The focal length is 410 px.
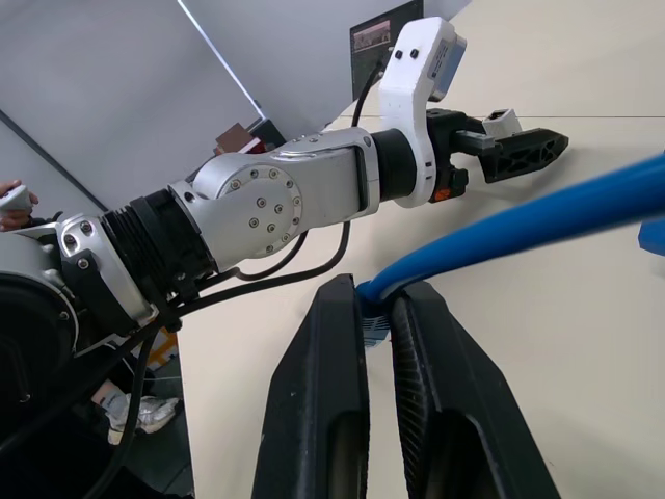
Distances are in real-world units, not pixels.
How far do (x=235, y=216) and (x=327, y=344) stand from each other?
0.161 meters

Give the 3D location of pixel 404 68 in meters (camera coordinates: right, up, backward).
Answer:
(0.048, 0.115, -0.249)

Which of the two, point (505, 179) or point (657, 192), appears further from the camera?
point (505, 179)

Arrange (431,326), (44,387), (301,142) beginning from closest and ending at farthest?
1. (431,326)
2. (44,387)
3. (301,142)

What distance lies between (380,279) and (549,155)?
0.254 m

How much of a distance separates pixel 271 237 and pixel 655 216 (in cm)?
20.2

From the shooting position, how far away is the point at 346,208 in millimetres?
263

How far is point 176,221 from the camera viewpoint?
0.209 meters

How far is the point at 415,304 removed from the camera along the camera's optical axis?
0.257 ft

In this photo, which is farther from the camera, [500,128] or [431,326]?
[500,128]

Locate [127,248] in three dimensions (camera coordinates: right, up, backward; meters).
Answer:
(-0.098, 0.002, -0.198)

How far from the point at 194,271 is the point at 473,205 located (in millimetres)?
210

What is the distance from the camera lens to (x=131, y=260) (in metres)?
0.199

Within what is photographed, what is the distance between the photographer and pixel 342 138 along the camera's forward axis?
250 millimetres

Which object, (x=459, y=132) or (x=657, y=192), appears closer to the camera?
(x=657, y=192)

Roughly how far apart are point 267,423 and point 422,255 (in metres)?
0.036

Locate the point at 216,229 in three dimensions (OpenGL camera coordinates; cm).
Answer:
(-5.8, 1.3, -21.4)

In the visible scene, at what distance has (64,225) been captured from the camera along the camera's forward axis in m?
0.194

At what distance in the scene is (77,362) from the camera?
196mm

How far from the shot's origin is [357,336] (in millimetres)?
71

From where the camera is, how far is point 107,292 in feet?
0.640

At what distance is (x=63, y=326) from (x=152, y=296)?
1.60 inches

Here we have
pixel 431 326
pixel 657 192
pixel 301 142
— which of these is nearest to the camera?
pixel 657 192
